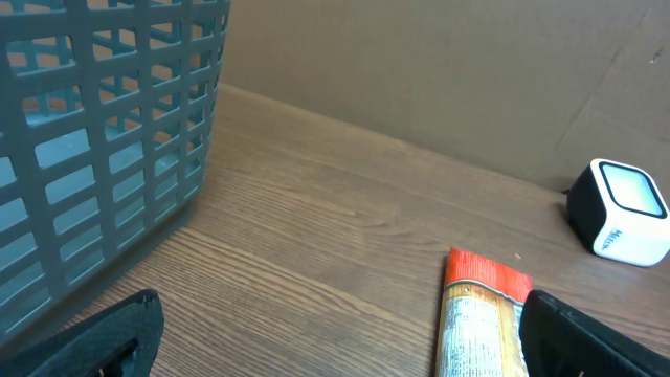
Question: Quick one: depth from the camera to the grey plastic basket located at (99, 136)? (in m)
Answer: 0.181

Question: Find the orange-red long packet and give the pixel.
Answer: (481, 320)

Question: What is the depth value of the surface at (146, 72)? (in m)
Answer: 0.194

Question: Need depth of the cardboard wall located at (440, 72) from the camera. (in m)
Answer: 0.559

